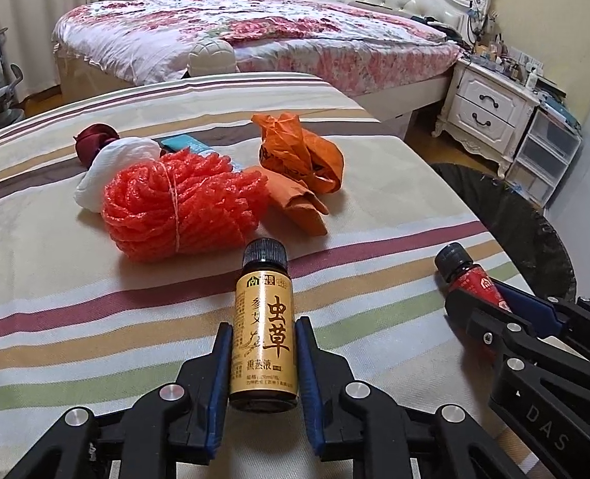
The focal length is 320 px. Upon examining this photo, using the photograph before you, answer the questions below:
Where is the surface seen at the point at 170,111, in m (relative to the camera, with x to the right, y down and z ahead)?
(-0.121, -0.130, 0.281)

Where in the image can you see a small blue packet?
(187, 144)

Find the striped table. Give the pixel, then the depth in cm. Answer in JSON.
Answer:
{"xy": [1, 299], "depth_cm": 11.9}

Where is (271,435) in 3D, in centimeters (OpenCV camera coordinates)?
(-0.8, 7.4, 10.4)

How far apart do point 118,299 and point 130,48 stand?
2.345 ft

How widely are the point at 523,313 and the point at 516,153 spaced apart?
6.252 feet

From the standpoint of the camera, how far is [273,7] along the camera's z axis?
1223 mm

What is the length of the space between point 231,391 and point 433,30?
1932 millimetres

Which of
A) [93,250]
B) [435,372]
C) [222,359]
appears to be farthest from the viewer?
[93,250]

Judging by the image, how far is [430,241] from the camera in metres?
0.193

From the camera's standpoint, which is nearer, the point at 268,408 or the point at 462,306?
the point at 268,408

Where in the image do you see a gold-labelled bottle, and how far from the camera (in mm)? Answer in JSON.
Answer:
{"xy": [263, 330], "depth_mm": 104}

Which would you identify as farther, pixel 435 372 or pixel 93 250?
pixel 93 250

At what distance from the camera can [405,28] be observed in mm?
1269

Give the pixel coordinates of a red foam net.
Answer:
[177,211]

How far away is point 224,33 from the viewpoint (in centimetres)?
59.3

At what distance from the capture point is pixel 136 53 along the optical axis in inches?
21.73

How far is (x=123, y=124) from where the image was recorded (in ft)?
0.849

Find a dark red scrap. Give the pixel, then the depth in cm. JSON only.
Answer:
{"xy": [94, 139], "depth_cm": 18.5}

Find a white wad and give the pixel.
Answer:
(115,165)

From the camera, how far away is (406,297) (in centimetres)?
15.9

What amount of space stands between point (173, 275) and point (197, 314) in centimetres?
2.7

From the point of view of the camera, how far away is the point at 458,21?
1.537 meters
